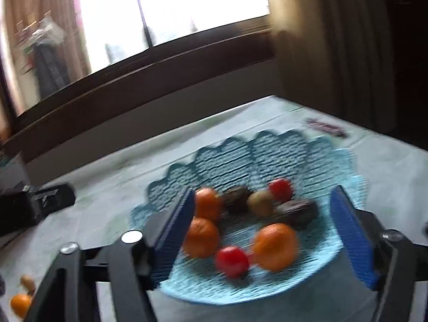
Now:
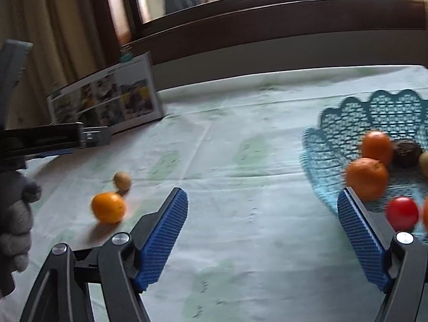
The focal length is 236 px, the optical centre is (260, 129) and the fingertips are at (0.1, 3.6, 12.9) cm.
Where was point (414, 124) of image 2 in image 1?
[245, 167]
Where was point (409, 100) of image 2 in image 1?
[234, 147]
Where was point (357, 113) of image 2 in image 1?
[185, 176]
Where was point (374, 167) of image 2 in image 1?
[197, 228]
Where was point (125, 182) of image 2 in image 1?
[29, 284]
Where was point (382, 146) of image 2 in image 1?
[208, 202]
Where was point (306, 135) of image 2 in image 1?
[132, 214]
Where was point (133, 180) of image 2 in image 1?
[35, 280]
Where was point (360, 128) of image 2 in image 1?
[192, 189]
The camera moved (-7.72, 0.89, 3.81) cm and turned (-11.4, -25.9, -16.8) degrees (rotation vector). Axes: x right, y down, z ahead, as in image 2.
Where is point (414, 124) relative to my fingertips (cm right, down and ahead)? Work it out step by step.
In image 1: (245, 167)
Lens distortion: too large to triangulate
Depth ~ 23.6 cm
Right of the camera ~ 18.2 cm
Down from the camera ~ -0.6 cm
Offset = (right, down, depth) - fingertips = (18.2, -0.6, 23.6) - (0.1, 3.6, 12.9) = (18.1, -4.2, 10.7) cm
Would closing now pinch that exact spot? no
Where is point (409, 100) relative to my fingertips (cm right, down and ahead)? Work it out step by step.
In image 1: (234, 147)
Lens distortion: too large to triangulate
Depth ~ 24.1 cm
Right of the camera ~ 17.9 cm
Down from the camera ~ -3.5 cm
Offset = (right, down, depth) - fingertips = (17.9, -3.5, 24.1) - (0.1, 3.6, 12.9) = (17.8, -7.1, 11.2) cm
Would closing now pinch that exact spot? no
